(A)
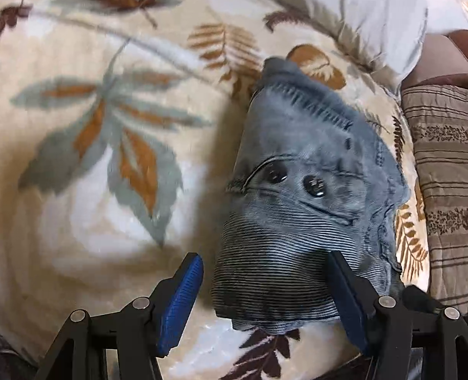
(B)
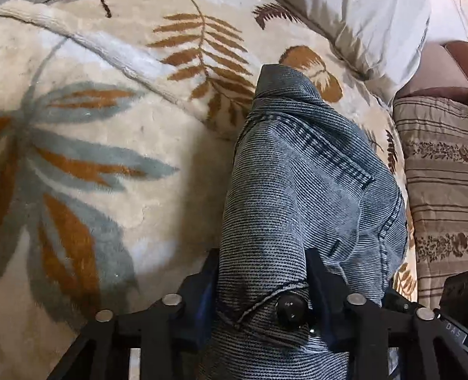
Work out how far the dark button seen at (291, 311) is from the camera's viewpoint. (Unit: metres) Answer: roughly 0.082m
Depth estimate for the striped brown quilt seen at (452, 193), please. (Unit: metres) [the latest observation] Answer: roughly 0.397m
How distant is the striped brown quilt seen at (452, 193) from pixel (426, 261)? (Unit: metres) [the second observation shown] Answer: roughly 0.198m
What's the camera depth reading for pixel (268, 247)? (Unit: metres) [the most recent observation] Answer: roughly 0.094m
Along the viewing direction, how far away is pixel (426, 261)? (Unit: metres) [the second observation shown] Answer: roughly 0.364m
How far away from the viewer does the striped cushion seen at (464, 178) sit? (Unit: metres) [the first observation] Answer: roughly 0.385m
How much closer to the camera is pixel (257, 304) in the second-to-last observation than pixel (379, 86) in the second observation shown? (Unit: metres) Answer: 0.289m
